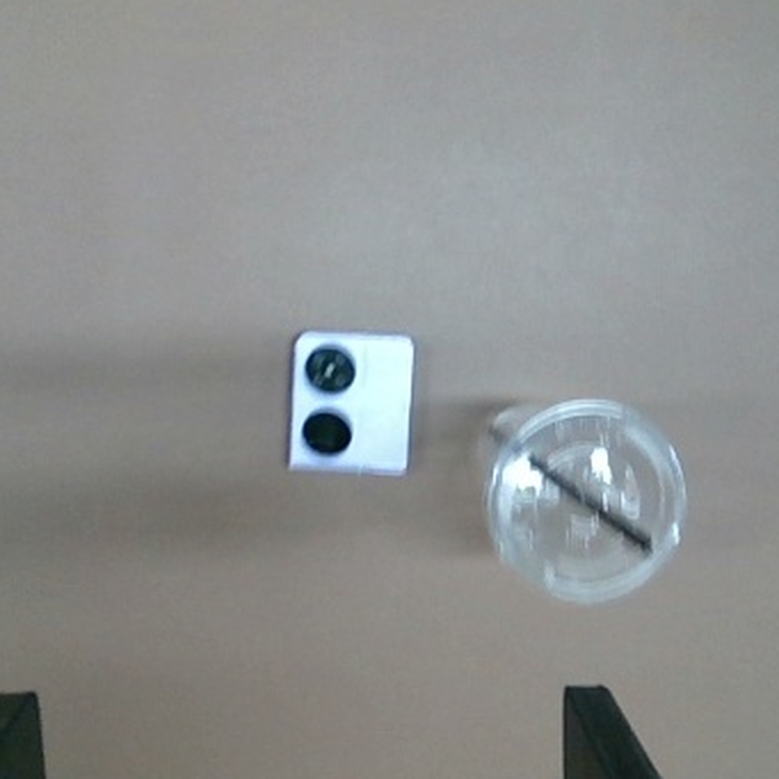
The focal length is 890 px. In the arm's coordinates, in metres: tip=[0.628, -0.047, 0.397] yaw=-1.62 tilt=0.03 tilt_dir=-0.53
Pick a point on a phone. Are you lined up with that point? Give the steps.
Phone: pixel (350, 407)
Where the gripper would land: (331, 417)
Offset right in the picture ~ 0.012 m
Offset up in the picture ~ 0.007 m
Picture right, in the arm's axes = (cos(yaw), sin(yaw)) = (cos(-1.62), sin(-1.62)) = (-0.049, -0.999)
Picture up, in the arm's axes = (-sin(yaw), cos(yaw)) = (0.999, -0.049)
Move = offset right * picture right + offset up * picture up = 0.012 * (-0.049, -0.999) + 0.007 * (0.999, -0.049) = (0.006, -0.012) m
New position = tip + move = (0.628, -0.047) + (0.006, -0.012) = (0.634, -0.059) m
Length of the move = sqrt(0.006**2 + (-0.012)**2) = 0.013 m
Lined up (within 0.02 m)? 0.013 < 0.02, so yes
